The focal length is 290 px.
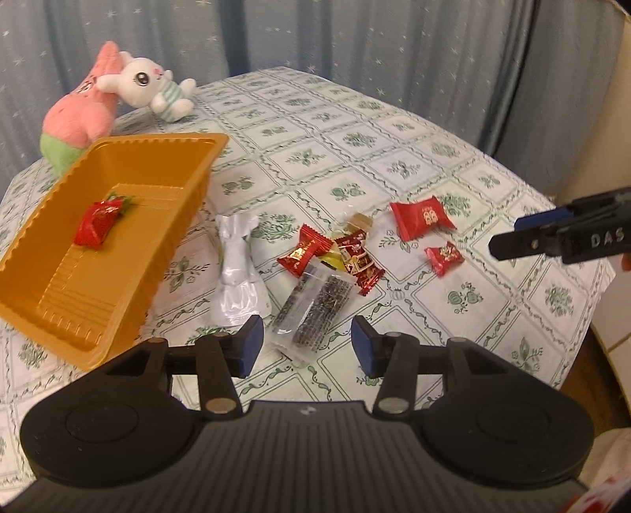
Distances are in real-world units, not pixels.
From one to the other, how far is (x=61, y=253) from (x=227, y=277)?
232 millimetres

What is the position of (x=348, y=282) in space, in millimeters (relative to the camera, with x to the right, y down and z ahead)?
(33, 27, 238)

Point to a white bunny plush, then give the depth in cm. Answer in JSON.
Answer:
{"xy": [154, 89], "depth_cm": 40.7}

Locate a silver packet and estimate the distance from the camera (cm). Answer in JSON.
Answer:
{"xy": [237, 272], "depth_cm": 24.0}

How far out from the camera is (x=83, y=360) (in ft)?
0.454

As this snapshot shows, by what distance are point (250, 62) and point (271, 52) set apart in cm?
6.7

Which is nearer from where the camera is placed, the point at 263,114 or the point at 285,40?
the point at 263,114

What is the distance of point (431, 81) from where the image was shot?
0.982m

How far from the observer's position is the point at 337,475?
0.133ft

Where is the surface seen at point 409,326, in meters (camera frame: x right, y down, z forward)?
(0.084, 0.064, 0.228)

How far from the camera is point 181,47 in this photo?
56.0cm

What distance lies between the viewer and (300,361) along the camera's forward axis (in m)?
0.201

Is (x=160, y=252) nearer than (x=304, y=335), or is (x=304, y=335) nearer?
(x=304, y=335)

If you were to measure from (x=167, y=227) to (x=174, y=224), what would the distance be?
1.32 inches

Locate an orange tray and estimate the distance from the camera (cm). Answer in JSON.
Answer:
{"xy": [166, 142], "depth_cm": 30.6}

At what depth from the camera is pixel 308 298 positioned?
22.3 centimetres

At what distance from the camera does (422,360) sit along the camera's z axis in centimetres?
8.6

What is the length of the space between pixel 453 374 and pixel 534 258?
11.90 inches

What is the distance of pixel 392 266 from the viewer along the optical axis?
0.877ft

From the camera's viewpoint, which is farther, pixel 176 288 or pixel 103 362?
pixel 176 288

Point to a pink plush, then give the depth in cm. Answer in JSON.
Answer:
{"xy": [79, 118], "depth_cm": 31.9}

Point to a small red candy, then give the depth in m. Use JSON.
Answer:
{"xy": [444, 259], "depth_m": 0.257}

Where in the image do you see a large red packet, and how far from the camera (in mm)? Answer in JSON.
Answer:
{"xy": [422, 217], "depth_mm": 283}
